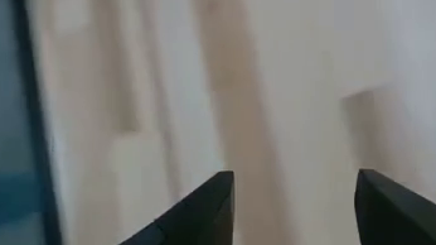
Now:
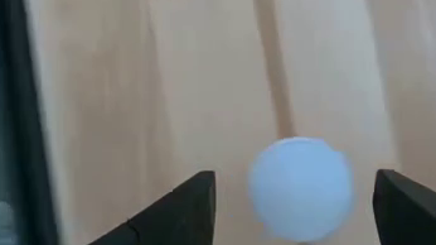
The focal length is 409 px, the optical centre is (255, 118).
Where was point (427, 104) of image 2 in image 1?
[253, 199]
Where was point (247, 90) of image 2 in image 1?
[161, 192]
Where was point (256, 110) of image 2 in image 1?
[165, 203]
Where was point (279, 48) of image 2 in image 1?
[176, 168]
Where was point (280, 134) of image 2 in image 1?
hidden
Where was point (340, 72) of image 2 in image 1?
hidden
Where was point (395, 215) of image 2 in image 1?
on the gripper
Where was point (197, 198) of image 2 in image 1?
on the gripper
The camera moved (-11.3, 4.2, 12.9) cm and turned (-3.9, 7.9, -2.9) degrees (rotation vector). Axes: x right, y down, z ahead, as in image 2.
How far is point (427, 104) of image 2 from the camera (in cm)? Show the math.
Match in image 1: (253, 199)
Lens distortion: small
Corrected for the turn = (253, 199) rotated by (3.9, -7.9, 2.9) degrees = (193, 169)
Shift in x = 193 - 427 = -234 px
Pixels from centre = 193 - 255 = -62 px
Depth = (focal length · move right - pixels from centre · move ahead) / shift = (409 · (-11.3) - (-62) · 12.9) / (-234) = (-4621.7 - (-799.8)) / (-234) = -3821.9 / (-234) = 16.3 cm
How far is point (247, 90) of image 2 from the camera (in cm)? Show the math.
Match in image 1: (161, 192)
Lens distortion: small
Corrected for the turn = (161, 192) rotated by (3.9, -7.9, 2.9) degrees = (97, 160)
Shift in x = 97 - 247 = -150 px
Pixels from centre = 97 - 255 = -158 px
Depth = (focal length · move right - pixels from centre · move ahead) / shift = (409 · (-11.3) - (-158) · 12.9) / (-150) = (-4621.7 - (-2038.2)) / (-150) = -2583.5 / (-150) = 17.2 cm
